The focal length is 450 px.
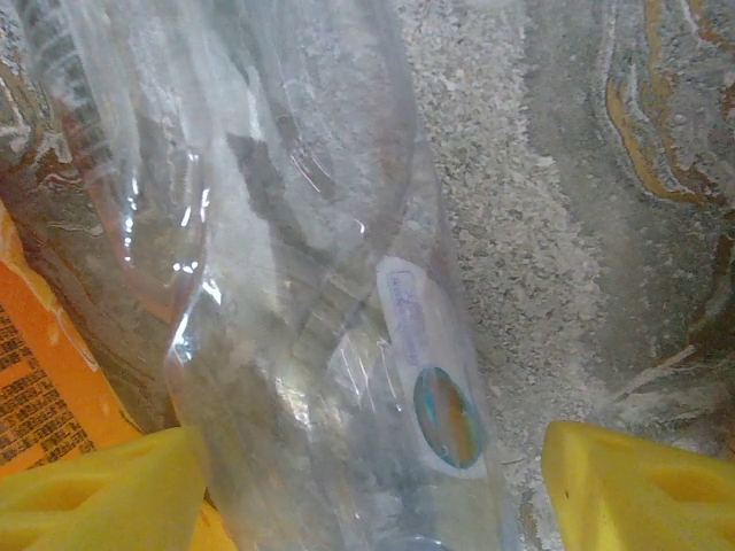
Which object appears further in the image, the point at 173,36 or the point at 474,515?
the point at 474,515

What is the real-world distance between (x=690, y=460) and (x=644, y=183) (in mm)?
59

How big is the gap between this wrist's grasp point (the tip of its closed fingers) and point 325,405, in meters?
0.032

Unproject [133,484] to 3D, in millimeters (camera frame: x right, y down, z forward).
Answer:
(-36, 32, 68)

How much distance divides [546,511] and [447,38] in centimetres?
12.5

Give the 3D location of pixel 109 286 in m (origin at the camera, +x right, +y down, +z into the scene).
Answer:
(-0.069, 0.003, 0.119)

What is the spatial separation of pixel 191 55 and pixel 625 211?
10.5 centimetres

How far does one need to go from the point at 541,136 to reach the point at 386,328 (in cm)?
5.8

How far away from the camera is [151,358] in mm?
124

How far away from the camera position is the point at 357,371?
119mm

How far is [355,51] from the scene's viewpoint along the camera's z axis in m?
0.098

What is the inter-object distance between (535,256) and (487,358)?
29 millimetres

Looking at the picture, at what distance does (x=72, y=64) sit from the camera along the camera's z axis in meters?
0.104

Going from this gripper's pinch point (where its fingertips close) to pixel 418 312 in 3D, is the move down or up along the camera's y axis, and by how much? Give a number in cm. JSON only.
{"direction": "up", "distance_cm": 2.6}

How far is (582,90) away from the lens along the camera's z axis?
9.6 cm

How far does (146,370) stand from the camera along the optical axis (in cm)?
12.5

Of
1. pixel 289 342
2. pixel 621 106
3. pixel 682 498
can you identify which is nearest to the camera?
pixel 682 498

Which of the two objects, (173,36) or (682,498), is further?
(173,36)

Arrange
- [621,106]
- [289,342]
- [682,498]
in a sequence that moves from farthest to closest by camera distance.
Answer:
1. [289,342]
2. [621,106]
3. [682,498]

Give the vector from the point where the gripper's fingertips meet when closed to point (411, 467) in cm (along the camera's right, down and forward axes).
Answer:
(1.1, 1.8, 3.2)

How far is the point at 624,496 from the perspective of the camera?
0.066 meters

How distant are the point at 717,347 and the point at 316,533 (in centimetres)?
12.0

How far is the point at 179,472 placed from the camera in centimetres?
8.2

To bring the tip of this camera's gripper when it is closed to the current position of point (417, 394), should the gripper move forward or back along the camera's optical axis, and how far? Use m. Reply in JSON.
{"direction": "forward", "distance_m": 0.025}

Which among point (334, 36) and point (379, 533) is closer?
point (334, 36)

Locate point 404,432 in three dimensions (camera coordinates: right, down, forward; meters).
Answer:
(0.010, 0.043, 0.122)

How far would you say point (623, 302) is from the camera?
4.22 inches
